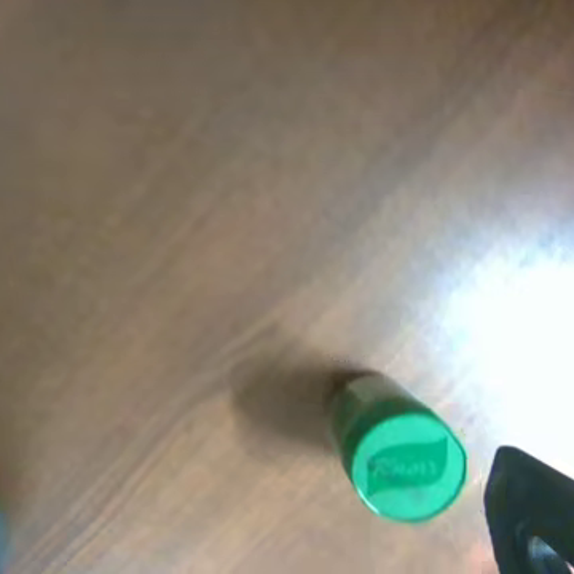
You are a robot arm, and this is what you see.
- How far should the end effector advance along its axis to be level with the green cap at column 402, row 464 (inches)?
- Estimated 6.0 in.
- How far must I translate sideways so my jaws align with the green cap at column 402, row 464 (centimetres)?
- Best guess: 10.1 cm right.
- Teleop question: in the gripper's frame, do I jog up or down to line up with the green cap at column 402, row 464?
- The gripper should go down.
